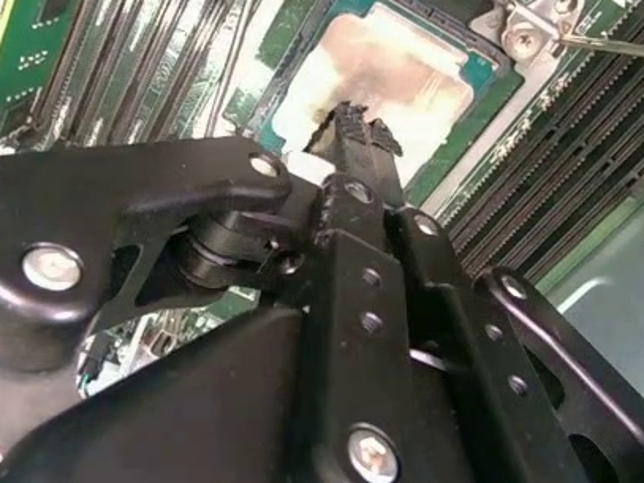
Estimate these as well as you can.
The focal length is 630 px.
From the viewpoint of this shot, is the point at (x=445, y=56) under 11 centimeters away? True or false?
False
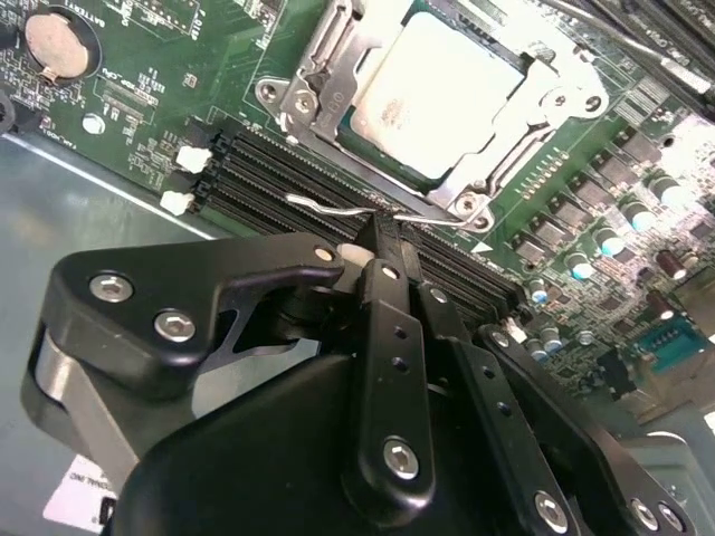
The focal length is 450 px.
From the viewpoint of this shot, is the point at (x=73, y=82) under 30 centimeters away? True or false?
True
